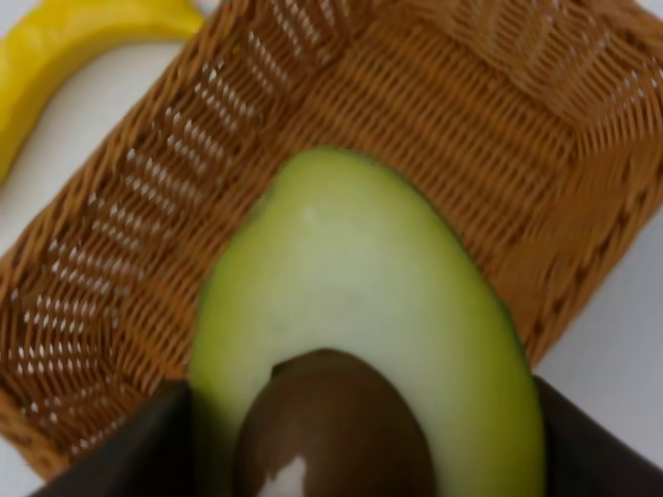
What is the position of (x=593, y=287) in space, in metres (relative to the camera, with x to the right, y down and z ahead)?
(0.102, 0.013, 0.244)

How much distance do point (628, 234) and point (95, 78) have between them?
27.7 centimetres

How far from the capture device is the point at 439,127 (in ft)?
1.03

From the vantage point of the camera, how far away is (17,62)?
0.32m

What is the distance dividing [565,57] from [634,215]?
0.275 ft

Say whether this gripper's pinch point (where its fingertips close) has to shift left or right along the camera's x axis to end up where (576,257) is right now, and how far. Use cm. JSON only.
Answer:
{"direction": "right", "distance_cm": 9.3}

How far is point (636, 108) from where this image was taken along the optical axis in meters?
0.27

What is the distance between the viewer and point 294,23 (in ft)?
0.97

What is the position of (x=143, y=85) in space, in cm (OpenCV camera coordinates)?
(-10.1, -9.1, 34.2)

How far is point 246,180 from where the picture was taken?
12.54 inches

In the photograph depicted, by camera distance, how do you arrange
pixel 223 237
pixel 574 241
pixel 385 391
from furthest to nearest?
1. pixel 223 237
2. pixel 574 241
3. pixel 385 391

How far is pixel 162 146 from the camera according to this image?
28.0cm

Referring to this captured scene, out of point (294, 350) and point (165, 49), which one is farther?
point (165, 49)

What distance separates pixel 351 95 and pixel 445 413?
0.25 meters

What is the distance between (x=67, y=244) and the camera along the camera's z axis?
0.28 m

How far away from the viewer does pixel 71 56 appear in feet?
1.09

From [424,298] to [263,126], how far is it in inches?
9.45

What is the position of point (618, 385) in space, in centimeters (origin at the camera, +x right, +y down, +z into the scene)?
(14.0, 6.4, 30.5)

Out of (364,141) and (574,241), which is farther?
(364,141)

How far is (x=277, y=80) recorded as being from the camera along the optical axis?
12.19 inches

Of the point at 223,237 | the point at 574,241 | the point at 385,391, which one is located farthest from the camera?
the point at 223,237

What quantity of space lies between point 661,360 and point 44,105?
34.3 centimetres

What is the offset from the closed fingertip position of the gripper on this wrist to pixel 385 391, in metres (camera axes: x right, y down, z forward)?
(0.004, -0.010, -0.027)

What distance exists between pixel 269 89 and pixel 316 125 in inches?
1.16

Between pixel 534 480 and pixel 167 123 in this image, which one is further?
pixel 167 123

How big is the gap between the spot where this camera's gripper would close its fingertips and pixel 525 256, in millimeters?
188

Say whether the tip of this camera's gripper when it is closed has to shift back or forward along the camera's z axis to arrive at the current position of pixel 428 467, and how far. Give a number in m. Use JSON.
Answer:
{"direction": "back", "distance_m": 0.028}
